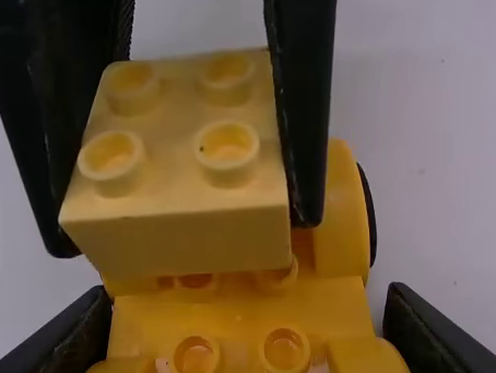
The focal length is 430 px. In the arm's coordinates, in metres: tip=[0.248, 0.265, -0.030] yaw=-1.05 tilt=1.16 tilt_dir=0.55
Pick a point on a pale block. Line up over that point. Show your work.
Pale block: pixel (184, 233)
Where the gripper would land: (251, 311)
Gap right in the image ≈ -0.007 m
Gap up in the image ≈ -0.003 m
Image right, in the arm's axes = (cos(yaw), sin(yaw)) = (cos(-1.05), sin(-1.05)) = (0.498, -0.867)
Image up, in the arm's axes = (-sin(yaw), cos(yaw)) = (0.867, 0.498)
Move = gap right · image right + gap up · image up = -0.007 · (0.498, -0.867) + (-0.003) · (0.867, 0.498) = (-0.006, 0.005) m
Target = tip + move = (0.248, 0.265) + (-0.006, 0.005) = (0.242, 0.270) m
Distance to move = √((-0.006)² + 0.005²) = 0.008 m
Lined up before moving (within 0.02 m)? 0.008 < 0.02, so yes
